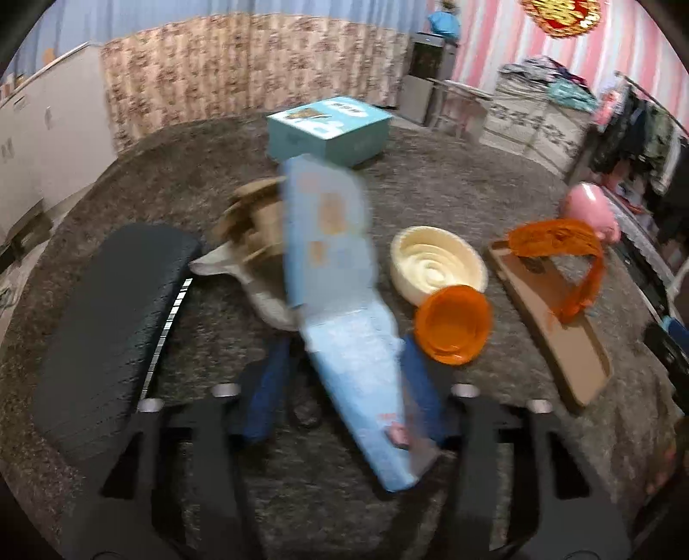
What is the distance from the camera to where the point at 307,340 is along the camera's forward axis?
0.11 meters

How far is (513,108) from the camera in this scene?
1401 mm

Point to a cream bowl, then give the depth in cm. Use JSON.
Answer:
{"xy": [437, 263], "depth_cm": 16.7}

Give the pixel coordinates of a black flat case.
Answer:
[112,319]

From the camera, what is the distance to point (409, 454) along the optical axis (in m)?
0.08

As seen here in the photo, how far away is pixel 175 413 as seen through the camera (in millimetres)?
61

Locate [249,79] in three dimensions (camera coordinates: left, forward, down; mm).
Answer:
(787, 1667, -1610)

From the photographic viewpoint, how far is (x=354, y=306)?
11.6 centimetres

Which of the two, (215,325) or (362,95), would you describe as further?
(362,95)

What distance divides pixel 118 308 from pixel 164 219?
8.9cm

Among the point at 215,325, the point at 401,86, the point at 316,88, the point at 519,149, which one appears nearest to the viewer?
the point at 215,325

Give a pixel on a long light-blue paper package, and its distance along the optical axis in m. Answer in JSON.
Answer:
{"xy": [345, 302], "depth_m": 0.115}

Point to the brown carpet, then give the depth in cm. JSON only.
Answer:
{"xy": [431, 181], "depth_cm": 25.2}

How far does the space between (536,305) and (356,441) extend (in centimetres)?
15.9

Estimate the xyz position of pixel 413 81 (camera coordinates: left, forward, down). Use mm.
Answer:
(-702, 2147, -1974)

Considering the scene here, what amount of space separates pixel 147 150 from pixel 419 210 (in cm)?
31.2

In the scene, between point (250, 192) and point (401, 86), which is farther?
point (401, 86)

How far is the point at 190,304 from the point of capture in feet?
0.42

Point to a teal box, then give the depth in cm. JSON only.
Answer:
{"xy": [327, 129], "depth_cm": 19.6}

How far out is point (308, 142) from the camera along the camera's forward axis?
0.20 m

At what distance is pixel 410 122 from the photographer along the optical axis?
230.8 centimetres

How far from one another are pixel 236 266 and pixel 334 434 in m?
0.09

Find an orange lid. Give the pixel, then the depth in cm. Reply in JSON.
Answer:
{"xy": [452, 328], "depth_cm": 12.7}
